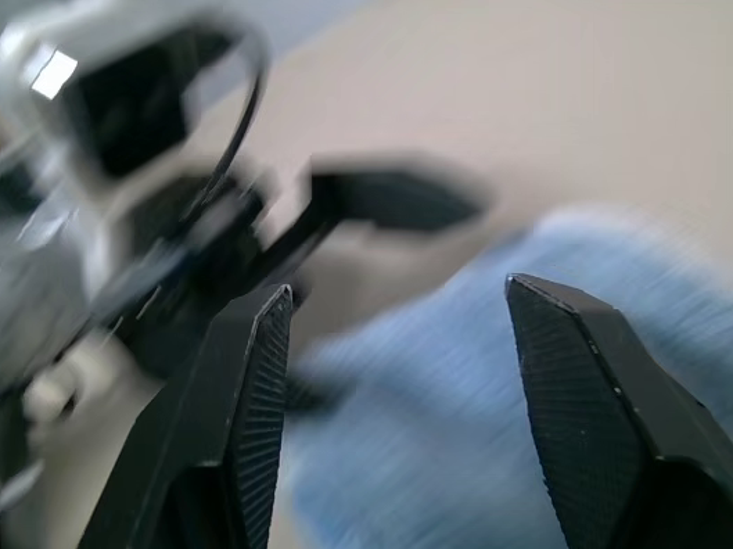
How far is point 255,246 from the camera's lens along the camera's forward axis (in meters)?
0.188

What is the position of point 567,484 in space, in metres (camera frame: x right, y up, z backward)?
(0.028, -0.030, -0.078)

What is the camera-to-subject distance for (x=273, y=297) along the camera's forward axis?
0.094 metres

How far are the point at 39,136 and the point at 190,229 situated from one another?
0.165ft

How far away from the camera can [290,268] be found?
197 mm

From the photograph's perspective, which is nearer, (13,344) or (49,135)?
(49,135)

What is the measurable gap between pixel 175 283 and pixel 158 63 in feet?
0.225

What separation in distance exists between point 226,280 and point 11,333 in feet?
0.394

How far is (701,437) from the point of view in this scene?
0.204 ft

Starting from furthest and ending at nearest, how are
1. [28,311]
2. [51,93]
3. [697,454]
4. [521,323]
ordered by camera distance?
[28,311] → [51,93] → [521,323] → [697,454]

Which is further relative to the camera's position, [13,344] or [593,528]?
[13,344]

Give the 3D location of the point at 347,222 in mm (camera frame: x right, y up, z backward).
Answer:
(-7, 19, -202)

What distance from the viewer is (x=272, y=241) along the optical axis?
0.648 ft

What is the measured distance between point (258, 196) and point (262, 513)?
0.130 meters

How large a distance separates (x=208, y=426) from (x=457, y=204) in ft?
0.398

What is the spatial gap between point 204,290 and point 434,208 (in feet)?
0.261

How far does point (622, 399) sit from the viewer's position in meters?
0.066

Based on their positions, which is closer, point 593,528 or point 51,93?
point 593,528

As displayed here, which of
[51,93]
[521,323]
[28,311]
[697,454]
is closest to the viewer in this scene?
[697,454]

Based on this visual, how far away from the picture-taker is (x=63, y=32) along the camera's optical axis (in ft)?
0.466

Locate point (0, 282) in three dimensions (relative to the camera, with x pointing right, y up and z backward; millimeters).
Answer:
(-153, -3, -222)

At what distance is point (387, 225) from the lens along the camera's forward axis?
7.43 inches

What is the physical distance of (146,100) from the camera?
161 mm
